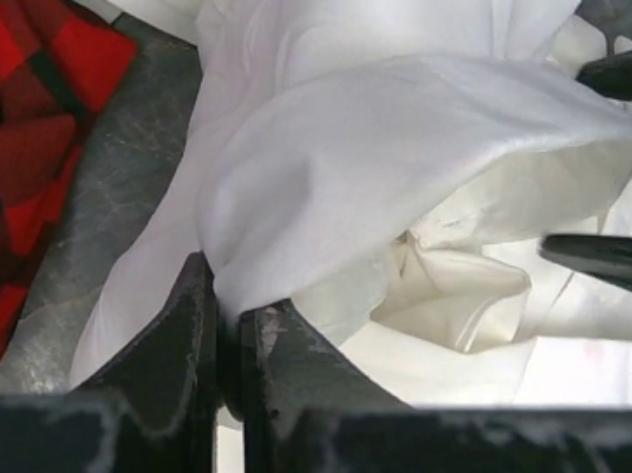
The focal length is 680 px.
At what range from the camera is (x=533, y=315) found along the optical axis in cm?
32.8

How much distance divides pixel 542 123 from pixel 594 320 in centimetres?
23.0

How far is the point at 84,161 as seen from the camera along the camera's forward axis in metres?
0.332

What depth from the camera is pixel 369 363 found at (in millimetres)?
257

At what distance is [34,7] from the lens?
27.0 centimetres

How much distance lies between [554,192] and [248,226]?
158mm

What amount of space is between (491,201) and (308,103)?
0.469 ft

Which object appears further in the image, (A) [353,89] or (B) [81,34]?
(B) [81,34]

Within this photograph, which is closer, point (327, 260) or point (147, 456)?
point (147, 456)

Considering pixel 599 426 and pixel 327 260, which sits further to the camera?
pixel 327 260

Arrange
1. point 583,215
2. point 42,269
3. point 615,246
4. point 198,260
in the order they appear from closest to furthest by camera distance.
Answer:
point 198,260 < point 615,246 < point 583,215 < point 42,269

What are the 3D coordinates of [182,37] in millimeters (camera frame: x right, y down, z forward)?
(-64, -96, 317)

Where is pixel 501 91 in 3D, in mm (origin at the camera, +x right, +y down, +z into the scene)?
(42, -33, 157)

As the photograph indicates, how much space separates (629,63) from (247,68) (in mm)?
111

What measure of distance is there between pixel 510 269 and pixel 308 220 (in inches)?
7.08

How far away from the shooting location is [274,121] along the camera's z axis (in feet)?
0.437

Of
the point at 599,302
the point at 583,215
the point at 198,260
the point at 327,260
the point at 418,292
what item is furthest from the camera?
the point at 599,302

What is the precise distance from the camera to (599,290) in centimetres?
35.6

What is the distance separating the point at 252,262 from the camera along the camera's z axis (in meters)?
0.116

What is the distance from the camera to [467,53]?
7.49 inches

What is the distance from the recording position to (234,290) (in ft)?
0.378

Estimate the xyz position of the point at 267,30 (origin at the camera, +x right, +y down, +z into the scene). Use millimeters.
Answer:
(-15, -63, 204)

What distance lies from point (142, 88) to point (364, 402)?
296 mm
